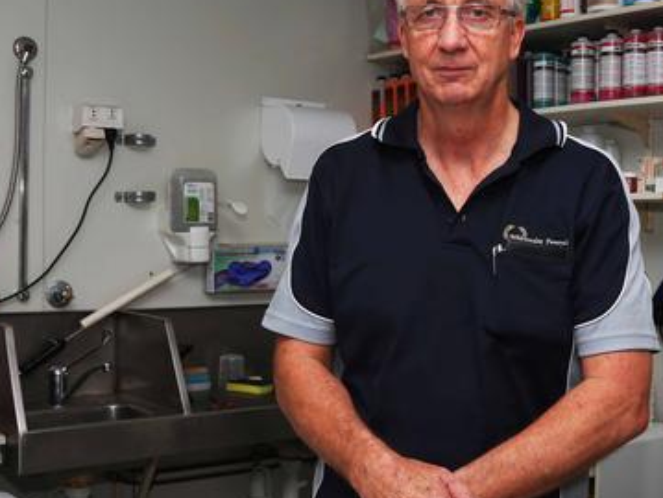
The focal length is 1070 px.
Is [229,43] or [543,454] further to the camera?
[229,43]

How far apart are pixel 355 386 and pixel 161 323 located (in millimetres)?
1390

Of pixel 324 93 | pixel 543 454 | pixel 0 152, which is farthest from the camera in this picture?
pixel 324 93

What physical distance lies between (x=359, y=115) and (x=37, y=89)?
1140 mm

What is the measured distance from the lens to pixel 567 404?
1.49 metres

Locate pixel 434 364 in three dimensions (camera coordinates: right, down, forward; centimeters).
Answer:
(15, 17, 155)

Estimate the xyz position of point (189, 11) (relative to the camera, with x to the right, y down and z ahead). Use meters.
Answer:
(-0.43, -0.72, 3.25)

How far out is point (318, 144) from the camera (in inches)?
132

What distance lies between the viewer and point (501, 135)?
65.0 inches

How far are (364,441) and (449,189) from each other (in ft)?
1.34

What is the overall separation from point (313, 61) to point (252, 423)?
1.30 metres

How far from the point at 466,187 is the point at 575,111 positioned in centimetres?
143

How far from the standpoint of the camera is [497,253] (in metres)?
1.56

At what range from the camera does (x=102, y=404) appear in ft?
9.87

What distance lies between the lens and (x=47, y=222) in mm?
2985

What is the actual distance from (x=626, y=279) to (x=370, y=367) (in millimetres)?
405

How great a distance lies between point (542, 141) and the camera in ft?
5.30

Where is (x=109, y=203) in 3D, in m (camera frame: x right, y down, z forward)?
(-0.64, -0.13, 3.10)

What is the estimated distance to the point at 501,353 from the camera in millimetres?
1545

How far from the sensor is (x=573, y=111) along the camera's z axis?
2956 mm

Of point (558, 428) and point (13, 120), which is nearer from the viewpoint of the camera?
point (558, 428)

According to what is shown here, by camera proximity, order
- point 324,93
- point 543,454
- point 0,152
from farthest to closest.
point 324,93, point 0,152, point 543,454

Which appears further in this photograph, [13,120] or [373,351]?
[13,120]
